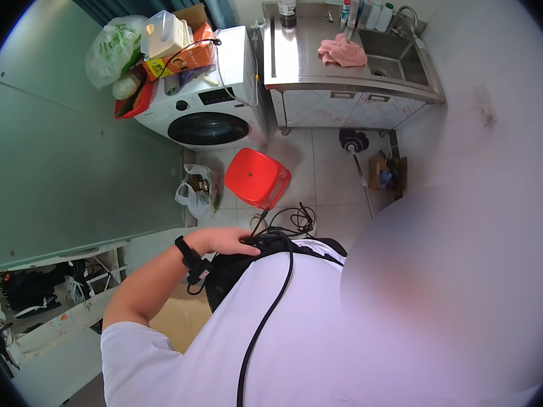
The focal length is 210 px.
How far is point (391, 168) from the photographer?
1208mm

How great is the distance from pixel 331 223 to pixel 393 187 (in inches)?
19.77

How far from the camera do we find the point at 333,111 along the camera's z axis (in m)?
0.983

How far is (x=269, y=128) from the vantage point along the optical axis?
1.400 m

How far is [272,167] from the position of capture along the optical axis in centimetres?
107.4

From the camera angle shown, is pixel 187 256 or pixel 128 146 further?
pixel 128 146

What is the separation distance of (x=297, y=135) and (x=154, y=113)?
0.959m

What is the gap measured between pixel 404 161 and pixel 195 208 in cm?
139.2

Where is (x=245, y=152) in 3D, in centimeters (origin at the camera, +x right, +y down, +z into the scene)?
(-13.9, -27.6, 109.4)

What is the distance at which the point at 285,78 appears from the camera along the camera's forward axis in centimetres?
115.0

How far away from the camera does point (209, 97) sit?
2.445 ft

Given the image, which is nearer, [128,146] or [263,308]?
[263,308]

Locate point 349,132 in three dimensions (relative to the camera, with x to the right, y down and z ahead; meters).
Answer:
(0.540, -0.496, 1.323)

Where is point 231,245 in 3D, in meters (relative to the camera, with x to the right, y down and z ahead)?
(-0.083, 0.088, 0.422)

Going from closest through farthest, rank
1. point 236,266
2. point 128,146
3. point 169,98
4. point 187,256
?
1. point 187,256
2. point 236,266
3. point 169,98
4. point 128,146

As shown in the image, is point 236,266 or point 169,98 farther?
point 169,98

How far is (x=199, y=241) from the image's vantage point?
39.6cm

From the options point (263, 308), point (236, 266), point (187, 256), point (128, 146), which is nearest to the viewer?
point (263, 308)

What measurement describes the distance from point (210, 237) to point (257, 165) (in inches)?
28.92

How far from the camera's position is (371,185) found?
1.310m

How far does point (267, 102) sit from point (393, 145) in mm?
932

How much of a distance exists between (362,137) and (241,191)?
3.063ft

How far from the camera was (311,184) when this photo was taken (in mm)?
1400
